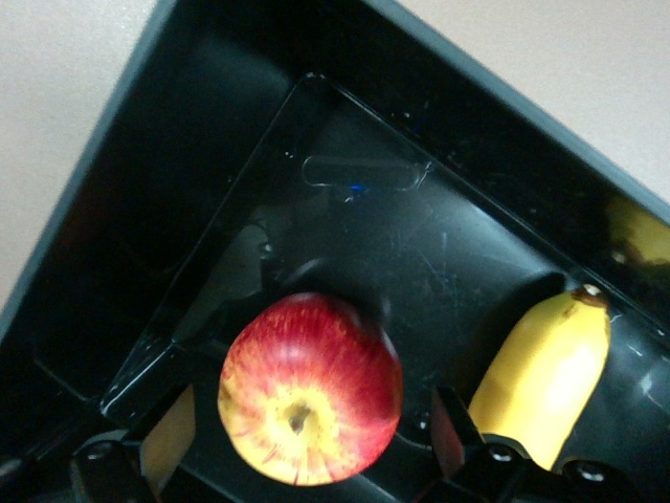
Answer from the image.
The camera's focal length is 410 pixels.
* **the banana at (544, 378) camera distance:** 17cm.
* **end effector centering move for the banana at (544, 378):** Right: 10cm, then up: 1cm.
